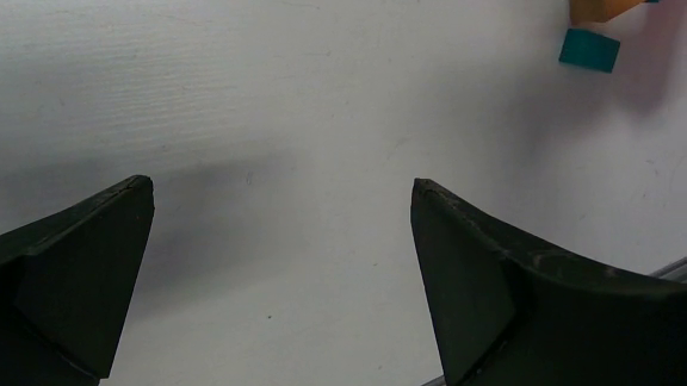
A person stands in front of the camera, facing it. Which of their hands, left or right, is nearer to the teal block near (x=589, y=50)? left
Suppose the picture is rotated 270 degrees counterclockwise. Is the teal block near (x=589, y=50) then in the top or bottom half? bottom
